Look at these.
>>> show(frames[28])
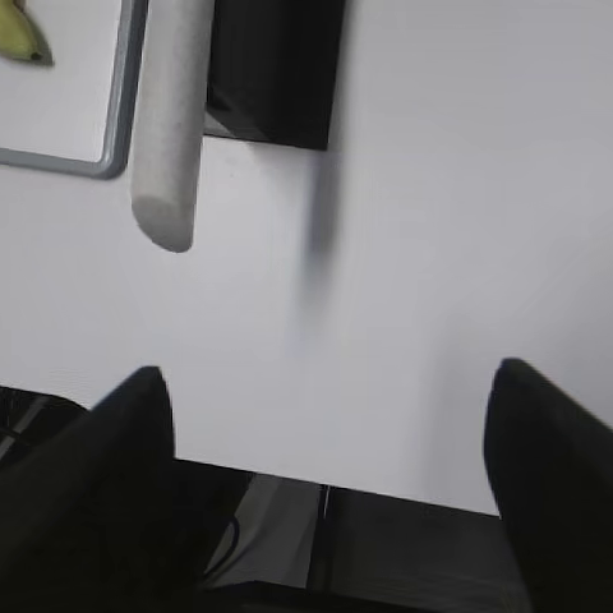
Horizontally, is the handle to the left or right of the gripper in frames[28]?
left

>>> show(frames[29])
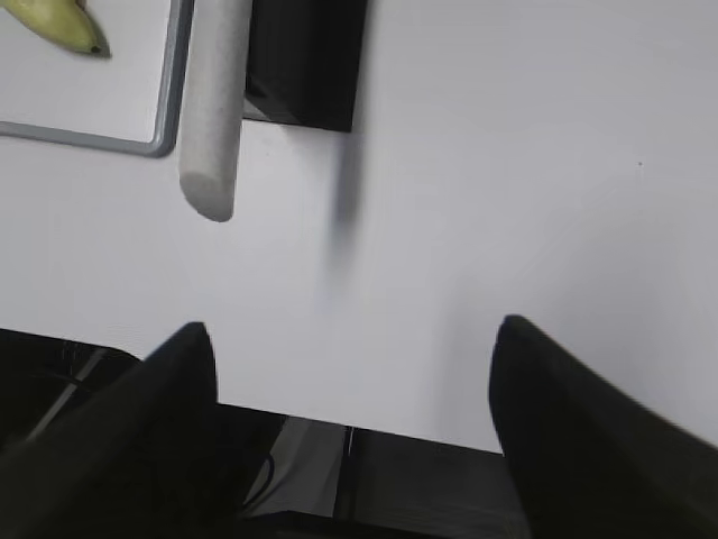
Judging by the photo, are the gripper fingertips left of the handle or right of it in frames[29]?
right

